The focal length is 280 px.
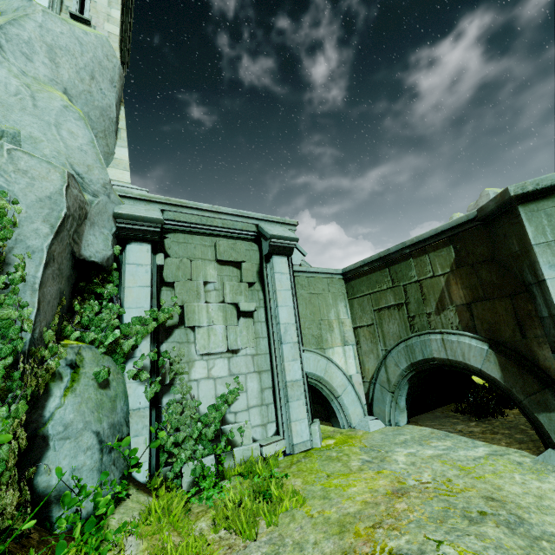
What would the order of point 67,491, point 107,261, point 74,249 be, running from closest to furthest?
point 67,491 → point 74,249 → point 107,261

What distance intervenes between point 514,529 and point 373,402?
492 centimetres

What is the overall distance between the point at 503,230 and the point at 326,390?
227 inches

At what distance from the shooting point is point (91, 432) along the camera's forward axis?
3908mm

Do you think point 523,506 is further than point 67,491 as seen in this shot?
Yes

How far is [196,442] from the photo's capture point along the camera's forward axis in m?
5.67

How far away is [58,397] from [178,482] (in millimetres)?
2982

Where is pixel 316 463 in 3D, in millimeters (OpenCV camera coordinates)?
(808, 3896, 5812)

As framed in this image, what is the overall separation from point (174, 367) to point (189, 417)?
1.06 meters

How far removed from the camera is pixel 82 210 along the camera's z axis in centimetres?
462

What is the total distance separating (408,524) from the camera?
11.7ft

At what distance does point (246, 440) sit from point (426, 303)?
5.46 m

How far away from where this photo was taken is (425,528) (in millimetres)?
3391

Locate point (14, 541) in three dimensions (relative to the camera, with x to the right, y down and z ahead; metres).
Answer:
(-2.71, 2.72, 2.86)

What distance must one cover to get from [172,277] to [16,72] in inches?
178

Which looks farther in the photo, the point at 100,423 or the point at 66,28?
the point at 66,28

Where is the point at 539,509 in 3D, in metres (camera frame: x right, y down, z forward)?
(3.50, 3.09, 3.70)

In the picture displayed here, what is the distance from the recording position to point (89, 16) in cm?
792

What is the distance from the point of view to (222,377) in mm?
6359

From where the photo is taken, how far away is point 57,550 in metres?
2.05

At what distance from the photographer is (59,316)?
430 centimetres

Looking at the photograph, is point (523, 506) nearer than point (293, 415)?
Yes

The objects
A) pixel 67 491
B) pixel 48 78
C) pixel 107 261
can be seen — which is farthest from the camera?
pixel 48 78
